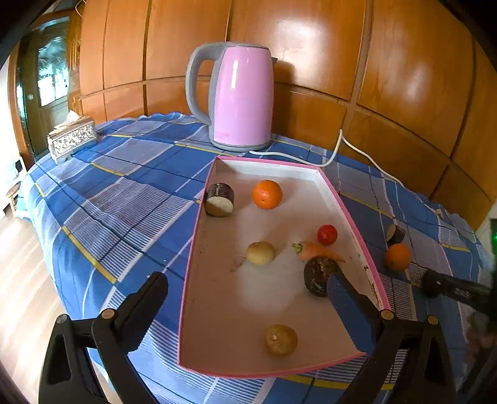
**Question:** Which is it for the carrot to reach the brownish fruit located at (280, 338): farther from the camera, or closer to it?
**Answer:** closer

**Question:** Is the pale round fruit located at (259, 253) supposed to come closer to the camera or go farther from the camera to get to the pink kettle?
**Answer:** farther

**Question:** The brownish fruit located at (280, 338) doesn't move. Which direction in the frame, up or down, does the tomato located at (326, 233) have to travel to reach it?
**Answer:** down

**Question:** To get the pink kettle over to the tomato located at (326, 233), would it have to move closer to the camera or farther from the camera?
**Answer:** closer

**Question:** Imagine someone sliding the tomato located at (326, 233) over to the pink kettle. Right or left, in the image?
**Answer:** left

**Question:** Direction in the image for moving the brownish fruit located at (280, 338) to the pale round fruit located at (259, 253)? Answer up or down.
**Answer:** up

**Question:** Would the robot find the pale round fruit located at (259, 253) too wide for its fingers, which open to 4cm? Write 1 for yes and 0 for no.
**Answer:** 0

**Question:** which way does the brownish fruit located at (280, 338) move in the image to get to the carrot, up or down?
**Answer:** up

